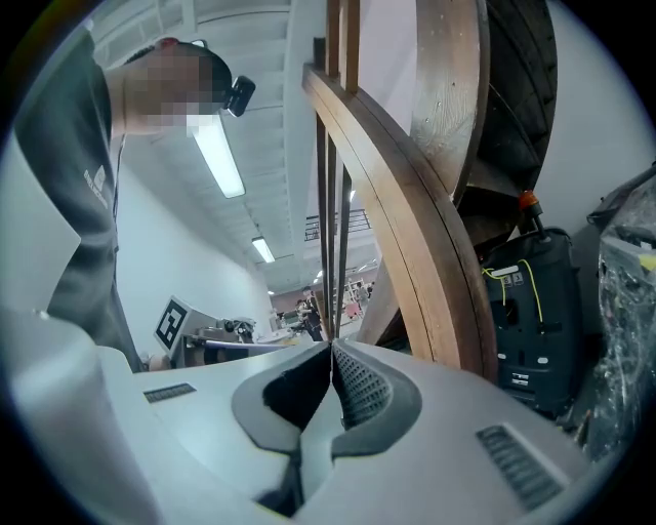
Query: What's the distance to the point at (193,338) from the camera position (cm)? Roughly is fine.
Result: The point at (193,338) sits about 15cm away.
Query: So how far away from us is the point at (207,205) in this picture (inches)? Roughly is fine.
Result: Somewhere near 65in.
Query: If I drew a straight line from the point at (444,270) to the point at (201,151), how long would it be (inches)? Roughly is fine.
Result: Approximately 58in.
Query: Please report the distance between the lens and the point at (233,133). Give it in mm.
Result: About 1026mm.
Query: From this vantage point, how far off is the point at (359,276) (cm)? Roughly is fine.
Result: Maybe 308cm.
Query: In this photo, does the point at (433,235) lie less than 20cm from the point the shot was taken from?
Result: no
